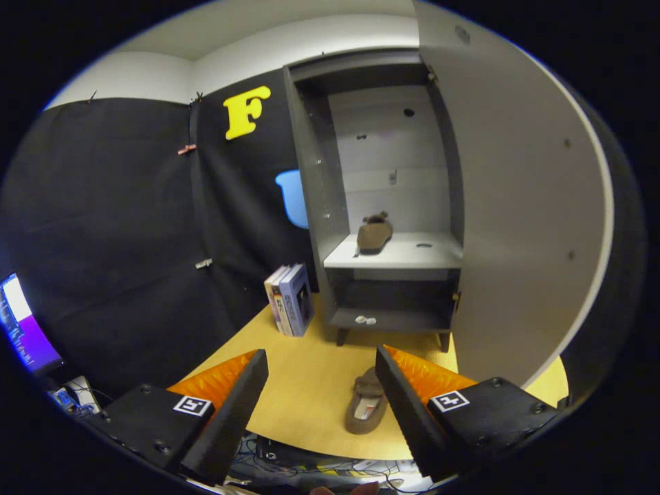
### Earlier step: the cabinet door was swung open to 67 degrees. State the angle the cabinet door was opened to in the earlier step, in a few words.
67 degrees

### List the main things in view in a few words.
Cabinet, shoes, books, table, yellow letter, gripper

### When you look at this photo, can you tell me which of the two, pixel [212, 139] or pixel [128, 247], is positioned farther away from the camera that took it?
pixel [212, 139]

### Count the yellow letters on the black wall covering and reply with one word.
One

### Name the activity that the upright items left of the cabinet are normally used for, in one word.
Reading

